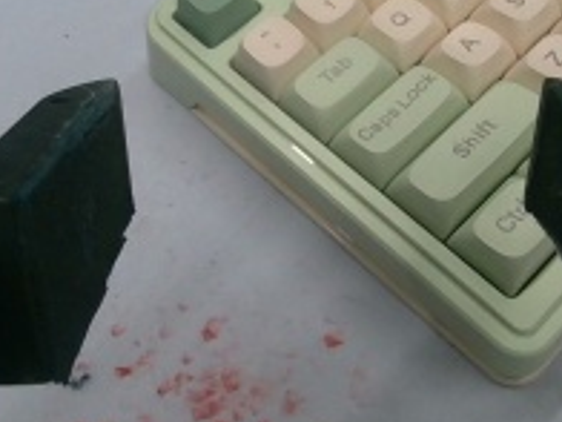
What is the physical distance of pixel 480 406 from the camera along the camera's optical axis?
0.468 ft

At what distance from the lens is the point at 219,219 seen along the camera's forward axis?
0.180 metres

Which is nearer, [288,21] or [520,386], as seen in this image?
[520,386]

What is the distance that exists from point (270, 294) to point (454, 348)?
4.8 cm

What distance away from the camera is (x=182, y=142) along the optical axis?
0.644 ft

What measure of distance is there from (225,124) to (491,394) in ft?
0.328

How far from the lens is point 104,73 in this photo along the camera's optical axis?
0.714 ft

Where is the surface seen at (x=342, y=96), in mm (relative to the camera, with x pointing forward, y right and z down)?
(152, 15, -29)

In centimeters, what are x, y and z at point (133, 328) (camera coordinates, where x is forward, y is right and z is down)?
(17.0, -3.9, 3.1)

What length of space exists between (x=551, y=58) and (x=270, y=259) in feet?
0.288

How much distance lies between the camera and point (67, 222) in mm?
87

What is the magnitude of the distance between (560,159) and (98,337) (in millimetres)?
126

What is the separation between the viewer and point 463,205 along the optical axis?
0.445 feet

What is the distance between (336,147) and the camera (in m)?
0.152

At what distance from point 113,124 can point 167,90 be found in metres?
0.109

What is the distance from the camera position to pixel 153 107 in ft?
0.673

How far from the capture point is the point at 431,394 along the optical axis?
14.6 centimetres

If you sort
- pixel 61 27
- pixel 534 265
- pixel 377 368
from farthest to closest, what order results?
pixel 61 27 > pixel 377 368 > pixel 534 265

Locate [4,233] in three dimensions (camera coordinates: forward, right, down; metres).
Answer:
(0.075, -0.033, 0.003)

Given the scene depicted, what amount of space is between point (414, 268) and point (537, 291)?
0.026 meters

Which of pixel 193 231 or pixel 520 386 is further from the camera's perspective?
pixel 193 231

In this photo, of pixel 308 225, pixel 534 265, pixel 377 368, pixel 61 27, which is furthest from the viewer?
pixel 61 27

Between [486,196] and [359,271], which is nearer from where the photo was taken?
[486,196]
